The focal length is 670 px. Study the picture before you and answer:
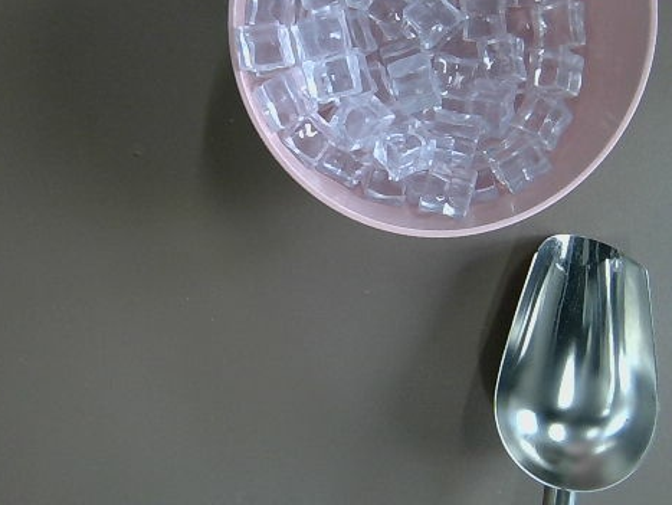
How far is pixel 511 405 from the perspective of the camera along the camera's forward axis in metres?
0.40

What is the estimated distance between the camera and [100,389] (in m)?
0.42

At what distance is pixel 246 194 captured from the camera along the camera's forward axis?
1.345ft

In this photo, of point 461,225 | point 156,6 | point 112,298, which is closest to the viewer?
point 461,225

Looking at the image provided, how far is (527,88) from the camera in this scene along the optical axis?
1.176 ft

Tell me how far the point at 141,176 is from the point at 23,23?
4.51 inches

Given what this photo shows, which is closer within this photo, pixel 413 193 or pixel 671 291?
pixel 413 193

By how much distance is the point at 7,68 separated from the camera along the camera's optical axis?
391 millimetres

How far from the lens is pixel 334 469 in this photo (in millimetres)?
440

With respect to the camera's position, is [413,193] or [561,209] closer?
[413,193]

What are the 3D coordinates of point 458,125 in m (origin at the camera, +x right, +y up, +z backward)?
(0.064, 0.067, -0.350)

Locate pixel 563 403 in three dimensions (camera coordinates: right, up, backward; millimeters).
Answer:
(138, -92, -416)

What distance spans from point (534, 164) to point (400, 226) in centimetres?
8.0

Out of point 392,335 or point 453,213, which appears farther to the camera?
point 392,335

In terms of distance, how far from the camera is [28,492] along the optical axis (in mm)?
431

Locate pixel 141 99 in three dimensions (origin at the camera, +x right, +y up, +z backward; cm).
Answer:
(-11.8, 9.3, -39.8)

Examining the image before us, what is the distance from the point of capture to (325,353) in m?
0.43

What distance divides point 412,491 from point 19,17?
38.7cm

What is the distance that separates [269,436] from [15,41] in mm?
293

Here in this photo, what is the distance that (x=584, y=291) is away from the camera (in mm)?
414

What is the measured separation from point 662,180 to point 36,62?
39.2 centimetres

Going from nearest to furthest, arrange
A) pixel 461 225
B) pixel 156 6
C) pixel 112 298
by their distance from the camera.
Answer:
pixel 461 225 → pixel 156 6 → pixel 112 298

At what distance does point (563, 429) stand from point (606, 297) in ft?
0.28
